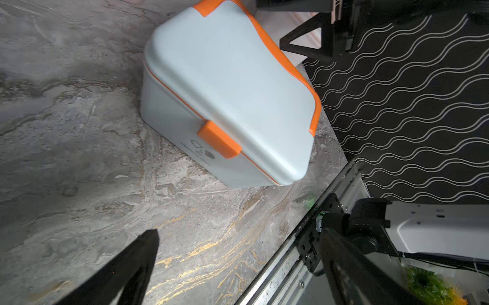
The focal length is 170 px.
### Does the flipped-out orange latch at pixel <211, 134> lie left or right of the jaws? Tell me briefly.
Left, no doubt.

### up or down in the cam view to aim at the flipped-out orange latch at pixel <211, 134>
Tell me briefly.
Up in the wrist-cam view.

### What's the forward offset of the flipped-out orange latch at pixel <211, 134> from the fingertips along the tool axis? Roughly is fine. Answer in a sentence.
The flipped-out orange latch at pixel <211, 134> is 10cm ahead.

